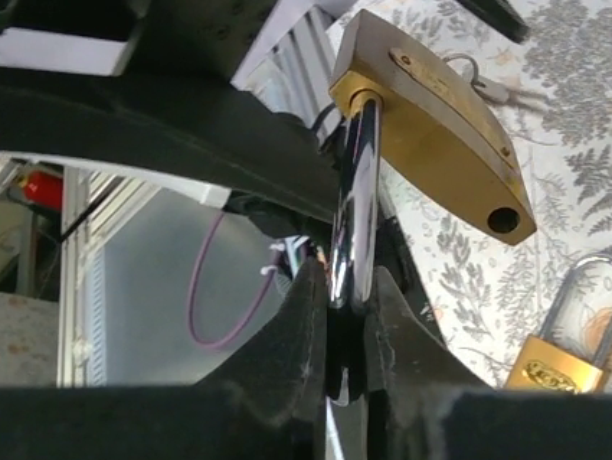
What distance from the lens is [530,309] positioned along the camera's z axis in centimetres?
43.3

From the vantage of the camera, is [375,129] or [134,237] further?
[134,237]

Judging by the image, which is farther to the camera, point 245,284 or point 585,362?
point 245,284

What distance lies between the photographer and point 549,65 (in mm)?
483

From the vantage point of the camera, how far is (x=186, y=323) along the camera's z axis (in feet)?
2.387

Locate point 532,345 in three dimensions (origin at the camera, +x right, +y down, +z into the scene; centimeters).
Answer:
(15.2, 7.7, 41.1)

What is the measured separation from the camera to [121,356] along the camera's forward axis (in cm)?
80.8

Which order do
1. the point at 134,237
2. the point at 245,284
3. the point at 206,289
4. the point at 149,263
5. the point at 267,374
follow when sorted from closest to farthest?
the point at 267,374 → the point at 245,284 → the point at 206,289 → the point at 149,263 → the point at 134,237

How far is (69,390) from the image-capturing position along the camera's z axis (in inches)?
1.43

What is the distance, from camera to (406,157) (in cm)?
16.0

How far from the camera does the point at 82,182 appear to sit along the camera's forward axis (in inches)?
42.36

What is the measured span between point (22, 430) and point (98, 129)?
147 millimetres

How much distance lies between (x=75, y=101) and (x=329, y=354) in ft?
0.359

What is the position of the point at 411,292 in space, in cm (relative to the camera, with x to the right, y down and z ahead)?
(8.7, 5.1, 51.4)

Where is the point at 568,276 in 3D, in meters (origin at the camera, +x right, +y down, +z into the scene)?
(0.178, 0.031, 0.411)

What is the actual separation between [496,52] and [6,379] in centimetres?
211.4

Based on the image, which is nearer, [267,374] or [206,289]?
[267,374]

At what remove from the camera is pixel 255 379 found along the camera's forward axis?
3.19 inches

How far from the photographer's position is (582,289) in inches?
16.17

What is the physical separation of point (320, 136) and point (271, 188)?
1.587 ft

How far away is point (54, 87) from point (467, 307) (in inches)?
14.70

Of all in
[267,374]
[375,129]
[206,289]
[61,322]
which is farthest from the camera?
[61,322]
